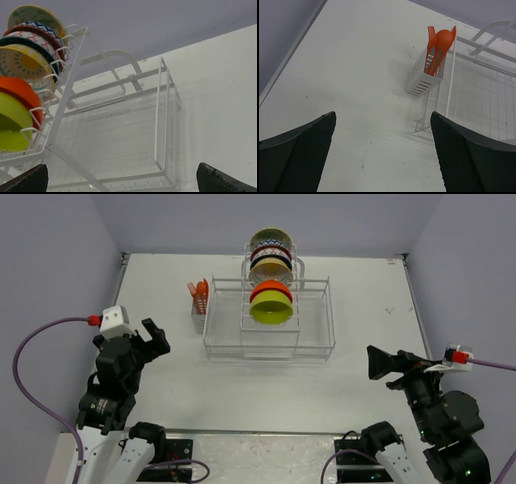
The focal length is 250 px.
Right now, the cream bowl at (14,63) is 384 millimeters from the gripper tips.
